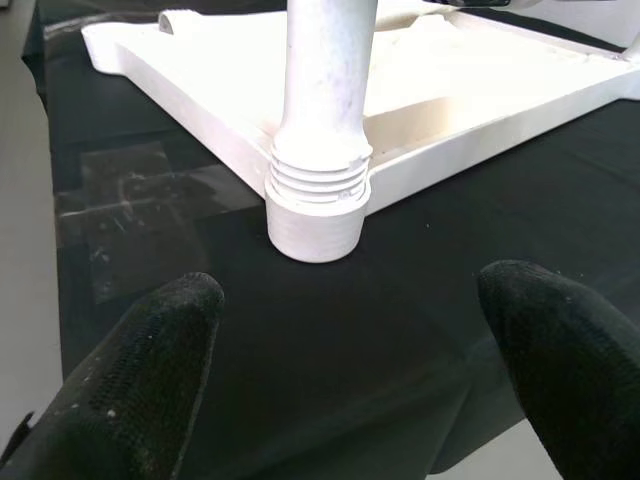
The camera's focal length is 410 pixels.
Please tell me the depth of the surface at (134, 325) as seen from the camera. 2.9 inches
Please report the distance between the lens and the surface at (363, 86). 7.0 inches
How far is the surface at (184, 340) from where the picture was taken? 3.0 inches
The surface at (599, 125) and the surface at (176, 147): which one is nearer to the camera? The surface at (176, 147)
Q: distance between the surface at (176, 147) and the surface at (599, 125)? 16.1 inches
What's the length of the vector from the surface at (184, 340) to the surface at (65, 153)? 9.9 inches
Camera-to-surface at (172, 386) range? 2.8 inches
